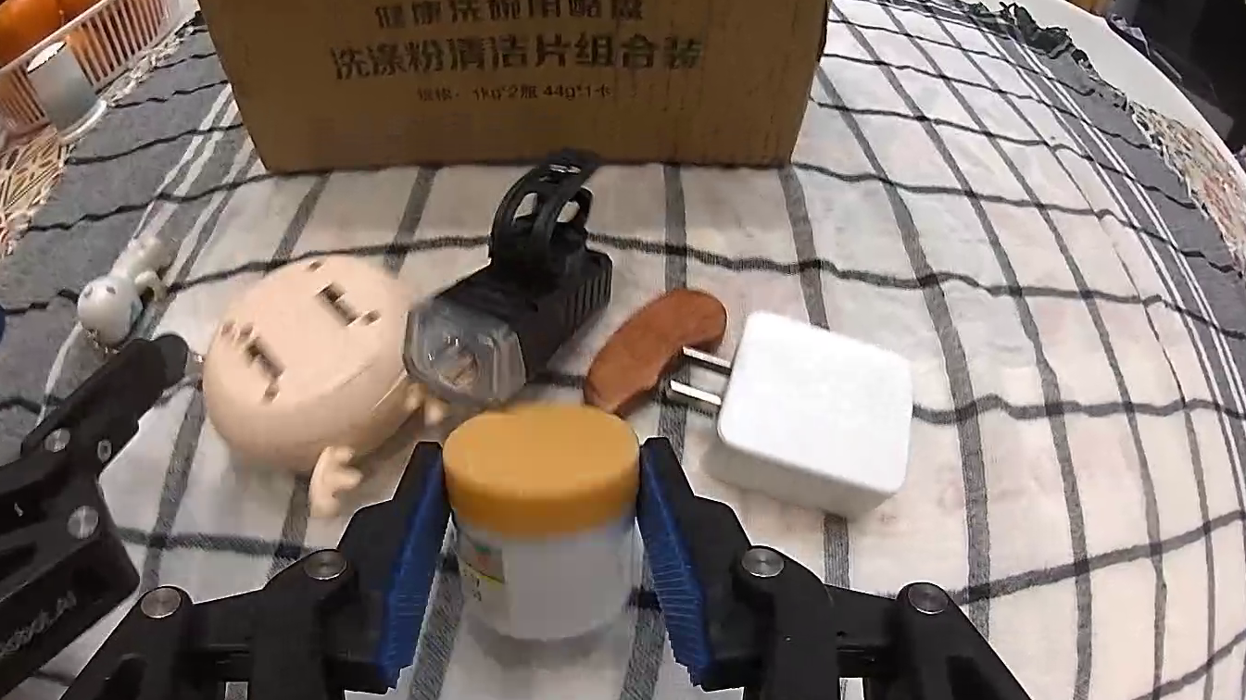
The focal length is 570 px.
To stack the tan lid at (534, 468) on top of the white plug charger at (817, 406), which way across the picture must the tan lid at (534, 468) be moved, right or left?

right

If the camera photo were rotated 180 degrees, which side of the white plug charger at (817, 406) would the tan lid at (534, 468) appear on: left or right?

right

